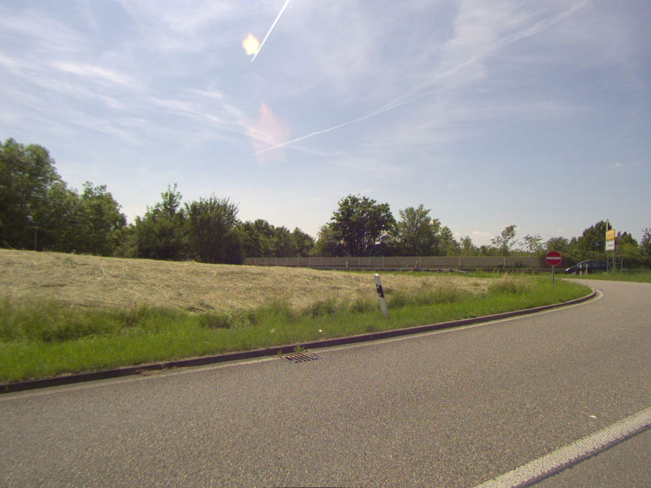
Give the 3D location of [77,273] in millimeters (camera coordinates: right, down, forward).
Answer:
(-6513, 743, 10333)

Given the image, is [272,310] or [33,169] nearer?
[272,310]

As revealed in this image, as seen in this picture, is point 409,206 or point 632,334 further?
point 409,206

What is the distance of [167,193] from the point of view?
39809 millimetres

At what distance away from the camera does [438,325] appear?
815 cm

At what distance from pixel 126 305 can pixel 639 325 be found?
10751 mm

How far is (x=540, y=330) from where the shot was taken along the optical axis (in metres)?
7.74

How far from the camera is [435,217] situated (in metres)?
64.8

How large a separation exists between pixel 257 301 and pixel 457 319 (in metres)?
4.78

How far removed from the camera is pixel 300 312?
9333mm

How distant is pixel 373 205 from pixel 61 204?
1510 inches

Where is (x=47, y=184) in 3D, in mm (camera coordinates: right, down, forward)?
(-23767, -4851, 33643)

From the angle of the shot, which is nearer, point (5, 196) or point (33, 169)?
point (5, 196)

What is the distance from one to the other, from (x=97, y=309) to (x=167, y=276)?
3520 millimetres

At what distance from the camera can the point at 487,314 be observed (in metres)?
9.24

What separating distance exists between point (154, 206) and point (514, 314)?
3571 centimetres

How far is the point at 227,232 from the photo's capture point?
4375 cm

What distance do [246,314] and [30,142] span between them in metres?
35.7

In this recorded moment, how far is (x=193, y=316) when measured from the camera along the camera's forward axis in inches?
332

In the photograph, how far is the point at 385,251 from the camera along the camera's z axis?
57.0 meters

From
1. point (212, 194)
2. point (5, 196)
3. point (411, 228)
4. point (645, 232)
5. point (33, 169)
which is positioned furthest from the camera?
point (411, 228)

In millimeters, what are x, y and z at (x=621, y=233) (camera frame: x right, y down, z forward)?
(46545, -1576, 64343)

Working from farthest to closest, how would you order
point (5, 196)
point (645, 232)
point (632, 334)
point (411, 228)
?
point (411, 228)
point (645, 232)
point (5, 196)
point (632, 334)
